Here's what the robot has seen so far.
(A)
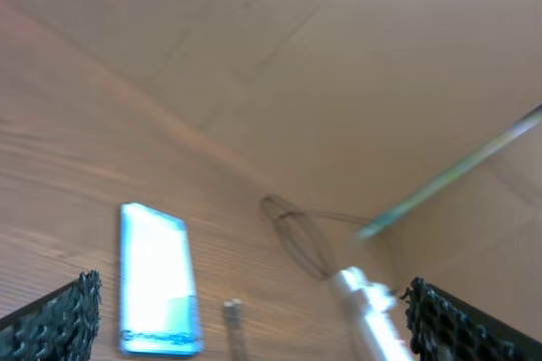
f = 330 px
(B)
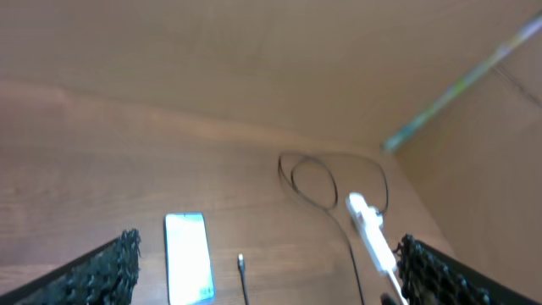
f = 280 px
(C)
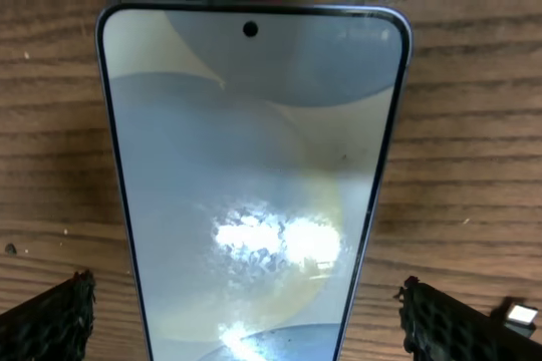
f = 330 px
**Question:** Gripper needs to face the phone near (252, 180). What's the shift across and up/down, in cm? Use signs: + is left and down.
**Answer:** -0.1, -3.1

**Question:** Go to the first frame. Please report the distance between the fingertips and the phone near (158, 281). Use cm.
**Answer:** 24.3

